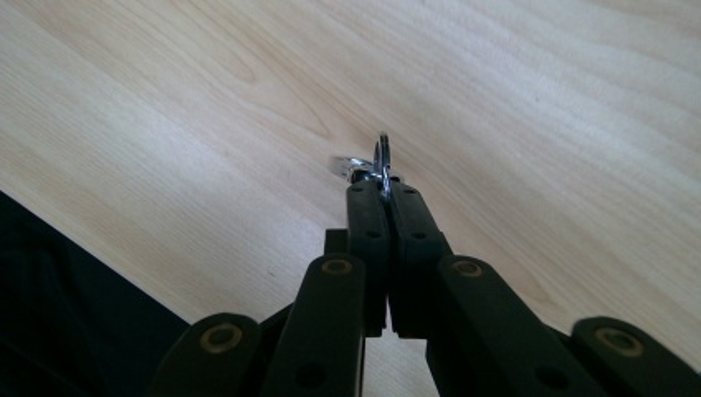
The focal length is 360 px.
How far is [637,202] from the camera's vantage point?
0.586ft

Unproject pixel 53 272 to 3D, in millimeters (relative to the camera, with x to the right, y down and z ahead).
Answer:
(-217, 54, 261)

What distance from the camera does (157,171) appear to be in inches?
7.68

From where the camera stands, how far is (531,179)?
18.1cm

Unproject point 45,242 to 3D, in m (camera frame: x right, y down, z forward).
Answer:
(-0.219, 0.032, 0.257)

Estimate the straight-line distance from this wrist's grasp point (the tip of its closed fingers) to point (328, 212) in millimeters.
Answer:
81

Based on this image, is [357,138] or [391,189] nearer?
[391,189]

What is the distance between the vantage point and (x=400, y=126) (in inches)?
7.19

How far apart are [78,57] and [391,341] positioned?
0.750 feet

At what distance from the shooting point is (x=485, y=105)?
17.8 cm

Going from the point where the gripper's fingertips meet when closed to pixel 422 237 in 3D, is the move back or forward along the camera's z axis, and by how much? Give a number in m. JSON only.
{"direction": "back", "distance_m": 0.032}

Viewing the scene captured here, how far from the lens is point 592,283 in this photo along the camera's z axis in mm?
185

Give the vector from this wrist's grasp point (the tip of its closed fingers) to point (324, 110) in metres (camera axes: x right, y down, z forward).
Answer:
(-0.022, -0.052, 0.072)

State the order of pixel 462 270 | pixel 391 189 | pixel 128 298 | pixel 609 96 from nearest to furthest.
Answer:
pixel 462 270 → pixel 391 189 → pixel 609 96 → pixel 128 298

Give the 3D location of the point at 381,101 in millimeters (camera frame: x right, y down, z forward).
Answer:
(16, -49, 182)

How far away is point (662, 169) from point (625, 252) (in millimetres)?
44

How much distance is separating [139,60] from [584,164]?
0.771 ft

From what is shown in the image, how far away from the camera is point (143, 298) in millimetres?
250

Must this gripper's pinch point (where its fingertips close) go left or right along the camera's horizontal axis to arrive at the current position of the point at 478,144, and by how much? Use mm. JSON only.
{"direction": "right", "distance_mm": 56}

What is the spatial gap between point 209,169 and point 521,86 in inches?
6.52

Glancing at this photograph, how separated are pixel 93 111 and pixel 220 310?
0.129 m

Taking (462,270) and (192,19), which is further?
(192,19)

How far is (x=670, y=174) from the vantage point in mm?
176

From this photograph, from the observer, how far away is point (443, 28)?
17.5 cm

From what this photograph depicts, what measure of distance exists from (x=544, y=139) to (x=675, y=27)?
76mm

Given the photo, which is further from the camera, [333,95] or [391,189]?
[333,95]

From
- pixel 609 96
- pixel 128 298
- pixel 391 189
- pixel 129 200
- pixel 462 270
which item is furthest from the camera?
pixel 128 298
